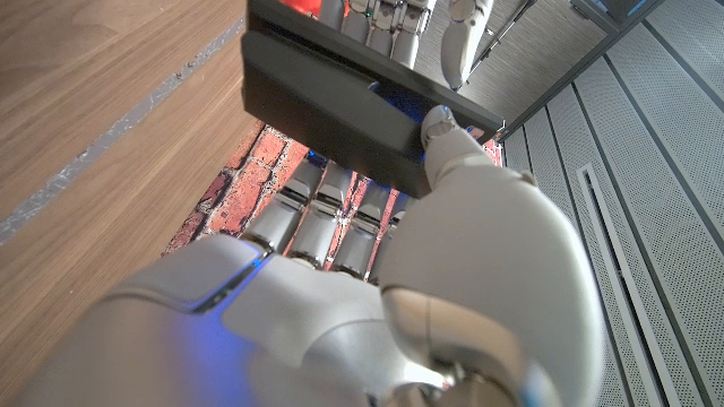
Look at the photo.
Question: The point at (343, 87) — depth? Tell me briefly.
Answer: Somewhere near 11.6 cm.

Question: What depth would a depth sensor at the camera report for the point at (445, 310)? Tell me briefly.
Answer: Roughly 5.0 cm.

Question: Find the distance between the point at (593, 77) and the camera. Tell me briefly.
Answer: Looks like 156.6 cm.

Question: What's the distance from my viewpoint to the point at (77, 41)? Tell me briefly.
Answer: Roughly 19.7 cm.

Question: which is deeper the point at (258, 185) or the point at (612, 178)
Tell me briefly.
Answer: My answer is the point at (612, 178).

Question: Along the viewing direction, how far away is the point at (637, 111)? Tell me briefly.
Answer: I'd say 126.0 cm.

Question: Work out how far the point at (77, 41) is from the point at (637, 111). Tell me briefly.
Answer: Estimated: 193.9 cm.

